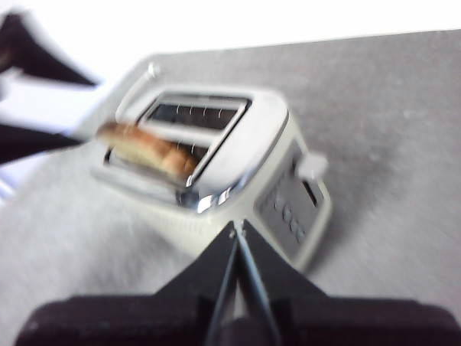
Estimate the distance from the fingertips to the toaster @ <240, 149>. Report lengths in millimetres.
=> approx 185 millimetres
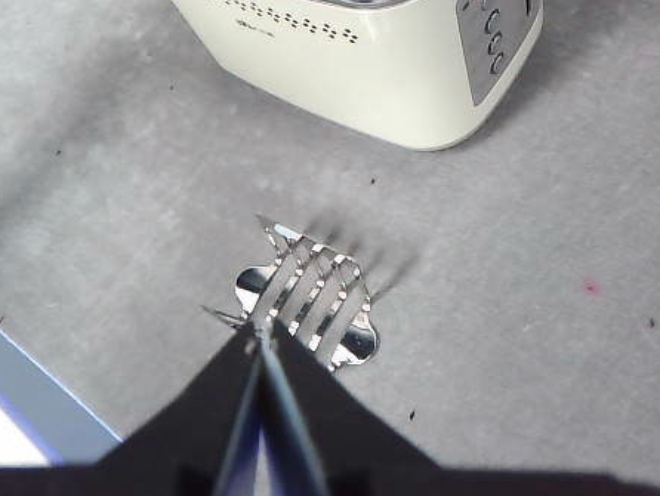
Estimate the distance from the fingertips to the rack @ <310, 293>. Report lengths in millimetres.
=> approx 345 millimetres
